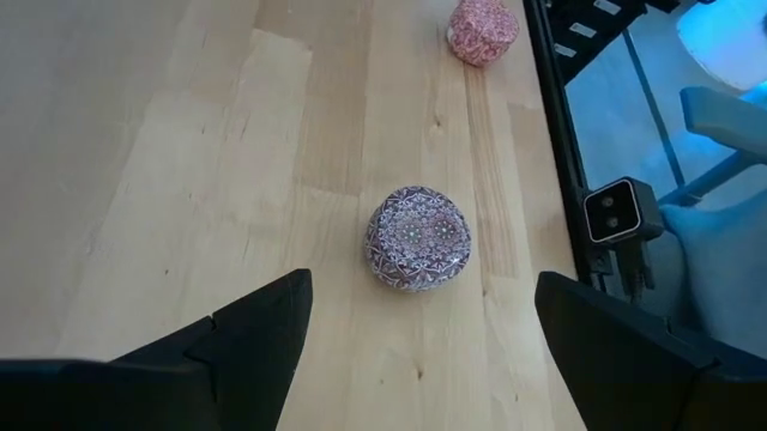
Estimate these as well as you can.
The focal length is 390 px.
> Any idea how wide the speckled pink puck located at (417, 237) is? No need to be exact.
roughly 7 cm
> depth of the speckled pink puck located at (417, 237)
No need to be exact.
roughly 23 cm
